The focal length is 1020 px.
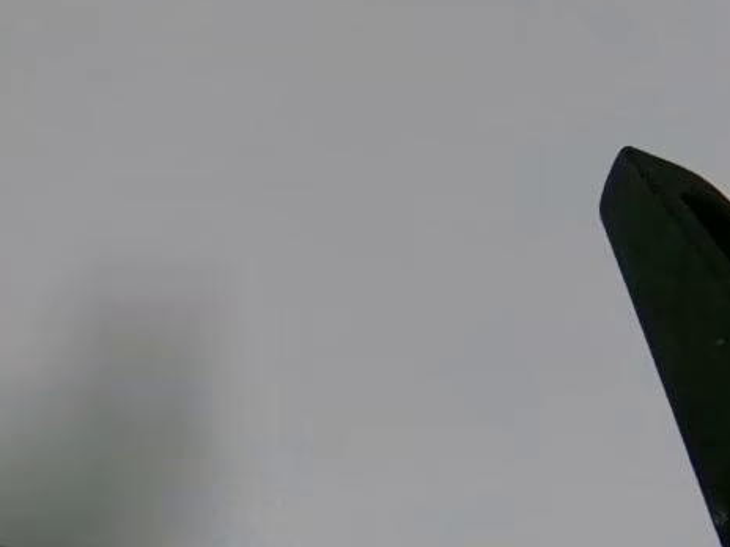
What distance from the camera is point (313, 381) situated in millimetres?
264

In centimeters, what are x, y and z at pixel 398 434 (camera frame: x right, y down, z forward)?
(0.7, 4.0, 26.8)

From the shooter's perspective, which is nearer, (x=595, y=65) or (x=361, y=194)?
(x=361, y=194)

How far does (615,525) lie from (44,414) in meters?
0.147

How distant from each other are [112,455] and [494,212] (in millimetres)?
131

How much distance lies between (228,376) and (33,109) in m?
0.088

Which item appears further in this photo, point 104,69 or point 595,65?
point 595,65

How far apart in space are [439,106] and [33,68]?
0.120m

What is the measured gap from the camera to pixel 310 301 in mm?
272

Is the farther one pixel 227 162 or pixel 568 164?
pixel 568 164

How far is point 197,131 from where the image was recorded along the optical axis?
0.913ft

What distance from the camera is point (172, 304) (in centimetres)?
25.6

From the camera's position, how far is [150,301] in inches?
10.01

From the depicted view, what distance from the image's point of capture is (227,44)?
0.960ft

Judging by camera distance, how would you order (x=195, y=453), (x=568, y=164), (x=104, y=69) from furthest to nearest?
(x=568, y=164) → (x=104, y=69) → (x=195, y=453)

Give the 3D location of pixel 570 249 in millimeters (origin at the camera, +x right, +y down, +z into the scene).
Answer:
(55, -7, 311)

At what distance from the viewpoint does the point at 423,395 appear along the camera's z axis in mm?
275

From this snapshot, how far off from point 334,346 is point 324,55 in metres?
0.090

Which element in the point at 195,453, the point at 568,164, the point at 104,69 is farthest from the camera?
the point at 568,164

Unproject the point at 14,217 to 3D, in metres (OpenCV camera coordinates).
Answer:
(-0.089, -0.014, 0.248)

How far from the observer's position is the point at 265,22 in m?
0.301

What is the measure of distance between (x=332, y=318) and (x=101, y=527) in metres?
0.081

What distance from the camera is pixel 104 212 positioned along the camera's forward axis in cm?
25.8
